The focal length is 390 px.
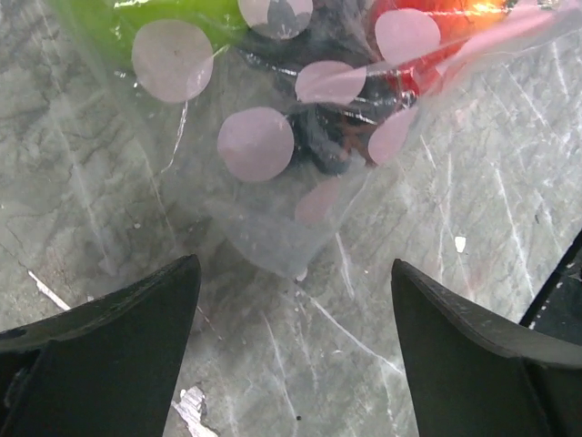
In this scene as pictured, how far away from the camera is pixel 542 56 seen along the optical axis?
272mm

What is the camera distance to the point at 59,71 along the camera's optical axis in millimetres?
170

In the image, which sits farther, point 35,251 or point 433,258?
point 433,258

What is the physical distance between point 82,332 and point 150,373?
0.109 ft

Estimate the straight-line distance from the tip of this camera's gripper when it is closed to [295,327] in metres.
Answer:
0.063

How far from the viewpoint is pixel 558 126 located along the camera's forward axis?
27.5 cm

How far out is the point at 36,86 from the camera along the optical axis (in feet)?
0.550

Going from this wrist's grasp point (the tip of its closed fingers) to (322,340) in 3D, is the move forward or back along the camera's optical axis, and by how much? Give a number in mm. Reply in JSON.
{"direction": "forward", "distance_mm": 56}

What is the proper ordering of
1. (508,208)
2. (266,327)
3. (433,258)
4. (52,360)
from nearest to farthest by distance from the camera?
(52,360), (266,327), (433,258), (508,208)

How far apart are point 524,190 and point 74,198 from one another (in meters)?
0.267

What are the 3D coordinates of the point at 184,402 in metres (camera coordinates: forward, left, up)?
(0.181, 0.049, -0.084)

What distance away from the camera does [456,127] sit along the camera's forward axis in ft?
0.795

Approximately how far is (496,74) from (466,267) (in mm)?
132

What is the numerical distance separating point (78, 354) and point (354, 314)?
0.159 m

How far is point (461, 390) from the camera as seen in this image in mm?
78

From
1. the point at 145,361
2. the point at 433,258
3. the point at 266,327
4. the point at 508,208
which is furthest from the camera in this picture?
the point at 508,208

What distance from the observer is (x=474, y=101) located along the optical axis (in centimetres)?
24.8

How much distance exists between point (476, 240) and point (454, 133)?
0.069 metres

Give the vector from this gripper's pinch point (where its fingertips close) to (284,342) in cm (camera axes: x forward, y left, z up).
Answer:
(4.9, 0.5, -4.4)

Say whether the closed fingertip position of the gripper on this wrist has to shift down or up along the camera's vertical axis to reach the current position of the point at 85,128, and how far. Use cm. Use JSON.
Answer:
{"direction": "up", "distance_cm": 5.7}

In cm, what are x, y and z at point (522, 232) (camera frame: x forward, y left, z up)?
(25.8, -15.8, -1.0)

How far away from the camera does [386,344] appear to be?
0.218 m

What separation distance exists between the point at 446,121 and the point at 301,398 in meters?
0.182

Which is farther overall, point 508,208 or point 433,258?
point 508,208

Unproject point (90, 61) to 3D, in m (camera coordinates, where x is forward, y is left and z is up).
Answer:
(0.174, 0.087, 0.068)

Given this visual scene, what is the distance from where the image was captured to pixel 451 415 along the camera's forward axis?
8.3cm

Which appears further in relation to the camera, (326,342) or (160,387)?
(326,342)
